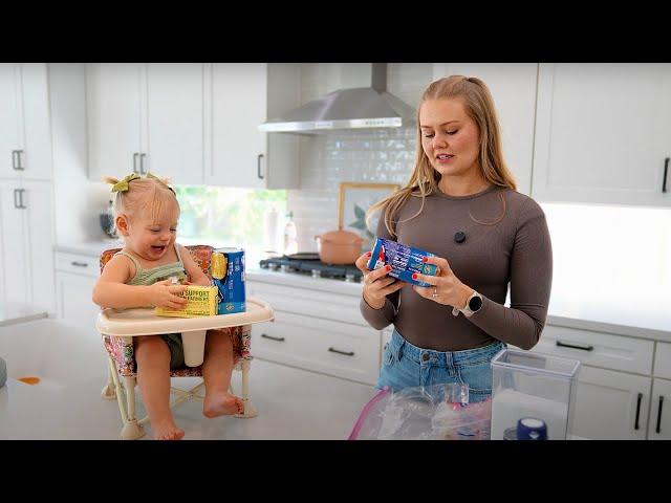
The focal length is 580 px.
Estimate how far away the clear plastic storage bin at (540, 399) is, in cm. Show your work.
Edges: (516, 349), (516, 439)
Physical size ≈ 13.3 cm
Apparent size = 439 − 349 = 90 px
Distance from the camera = focal length × physical size ÷ apparent size = 580 × 13.3 ÷ 90 = 85.7 cm
